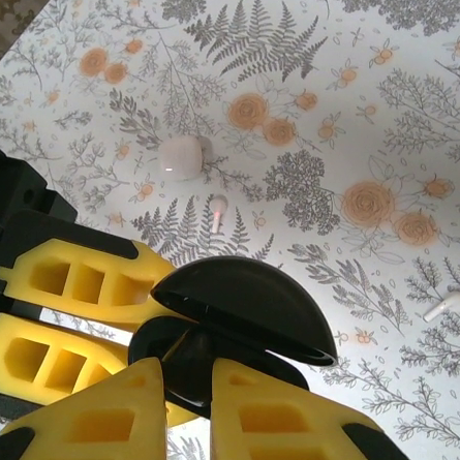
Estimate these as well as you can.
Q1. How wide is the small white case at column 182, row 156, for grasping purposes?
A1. Approximately 42mm.

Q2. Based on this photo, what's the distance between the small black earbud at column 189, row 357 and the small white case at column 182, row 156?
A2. About 324mm, straight-line.

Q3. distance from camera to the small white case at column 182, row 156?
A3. Estimated at 398mm.

